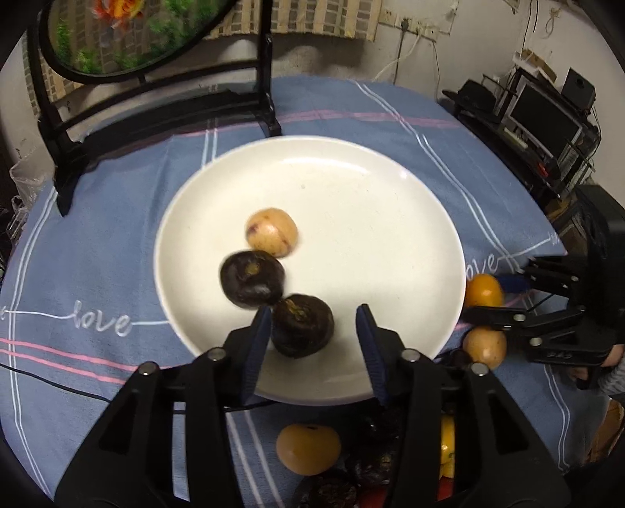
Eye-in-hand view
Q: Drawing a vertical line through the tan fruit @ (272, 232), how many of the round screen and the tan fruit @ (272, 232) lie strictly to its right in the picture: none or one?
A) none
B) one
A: A
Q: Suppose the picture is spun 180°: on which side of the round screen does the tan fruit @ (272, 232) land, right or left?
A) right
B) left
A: B
